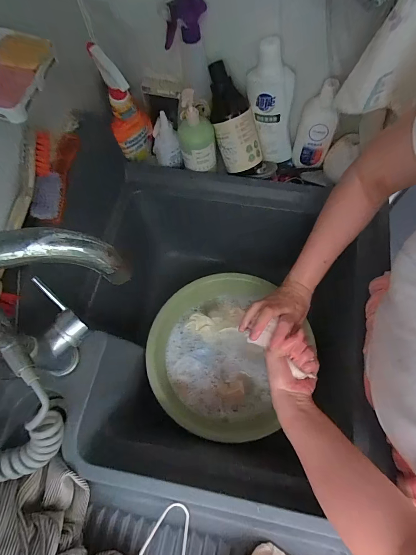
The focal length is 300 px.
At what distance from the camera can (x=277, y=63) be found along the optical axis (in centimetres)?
53.7

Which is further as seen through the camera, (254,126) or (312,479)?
(254,126)

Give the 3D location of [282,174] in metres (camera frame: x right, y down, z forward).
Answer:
(0.175, -0.238, 0.696)

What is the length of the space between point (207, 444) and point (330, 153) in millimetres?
646

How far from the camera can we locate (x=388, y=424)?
0.332 m

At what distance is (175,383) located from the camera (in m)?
0.648

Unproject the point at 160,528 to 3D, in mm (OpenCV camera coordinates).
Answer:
(-62, 331, 374)

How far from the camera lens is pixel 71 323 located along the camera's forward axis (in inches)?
15.84

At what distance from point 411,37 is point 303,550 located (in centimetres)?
69.2

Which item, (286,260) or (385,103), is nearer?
(385,103)

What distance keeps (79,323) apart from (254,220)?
0.437 metres

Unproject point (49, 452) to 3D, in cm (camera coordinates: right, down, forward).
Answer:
(-18.4, 20.5, 34.0)

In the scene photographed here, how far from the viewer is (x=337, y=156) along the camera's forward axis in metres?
0.646

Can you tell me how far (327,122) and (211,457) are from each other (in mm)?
663

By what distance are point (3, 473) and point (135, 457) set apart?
0.163m

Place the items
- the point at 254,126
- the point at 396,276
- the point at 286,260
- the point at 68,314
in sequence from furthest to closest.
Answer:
the point at 286,260 > the point at 254,126 > the point at 68,314 > the point at 396,276

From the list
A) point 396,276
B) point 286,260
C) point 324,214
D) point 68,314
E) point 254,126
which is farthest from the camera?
point 286,260

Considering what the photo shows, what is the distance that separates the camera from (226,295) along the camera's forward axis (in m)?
0.729

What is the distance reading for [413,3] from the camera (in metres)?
0.378

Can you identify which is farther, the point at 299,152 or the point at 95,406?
the point at 299,152

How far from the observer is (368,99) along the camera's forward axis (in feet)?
1.602

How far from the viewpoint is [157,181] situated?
2.260ft

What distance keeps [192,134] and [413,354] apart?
1.793 feet
